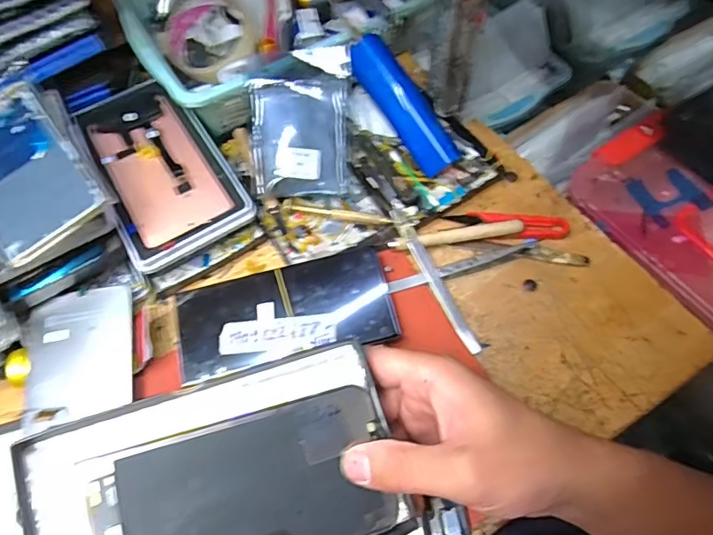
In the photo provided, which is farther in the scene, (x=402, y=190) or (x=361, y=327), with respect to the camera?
(x=402, y=190)

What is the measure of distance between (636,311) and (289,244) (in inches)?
10.87

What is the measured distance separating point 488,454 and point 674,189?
371 mm

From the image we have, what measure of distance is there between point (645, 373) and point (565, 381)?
2.22 inches

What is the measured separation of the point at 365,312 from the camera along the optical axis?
368 mm

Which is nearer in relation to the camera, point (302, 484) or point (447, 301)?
point (302, 484)

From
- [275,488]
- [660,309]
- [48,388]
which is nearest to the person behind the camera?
[275,488]

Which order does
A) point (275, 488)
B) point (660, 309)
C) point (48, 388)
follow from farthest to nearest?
point (660, 309), point (48, 388), point (275, 488)

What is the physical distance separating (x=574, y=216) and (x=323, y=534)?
32.3cm

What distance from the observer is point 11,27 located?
1.243ft

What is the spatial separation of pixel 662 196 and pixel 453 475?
0.379 metres

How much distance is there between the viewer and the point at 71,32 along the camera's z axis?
1.330ft

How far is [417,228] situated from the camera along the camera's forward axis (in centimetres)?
42.2

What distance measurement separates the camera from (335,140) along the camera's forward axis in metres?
0.433

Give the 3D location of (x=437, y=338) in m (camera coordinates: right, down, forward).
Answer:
(0.061, 0.054, 0.383)

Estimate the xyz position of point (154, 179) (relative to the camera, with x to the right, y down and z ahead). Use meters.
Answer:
(-0.165, -0.072, 0.403)

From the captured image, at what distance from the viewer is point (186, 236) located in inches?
15.11

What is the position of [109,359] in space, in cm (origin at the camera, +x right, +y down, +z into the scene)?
(-18.1, 6.7, 36.0)

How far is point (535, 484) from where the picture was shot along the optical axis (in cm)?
24.1

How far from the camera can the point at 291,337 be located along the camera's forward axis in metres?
0.369

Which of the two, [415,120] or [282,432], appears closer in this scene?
[282,432]

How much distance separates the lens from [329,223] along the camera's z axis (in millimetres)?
432

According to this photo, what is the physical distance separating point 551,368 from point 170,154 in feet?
1.140
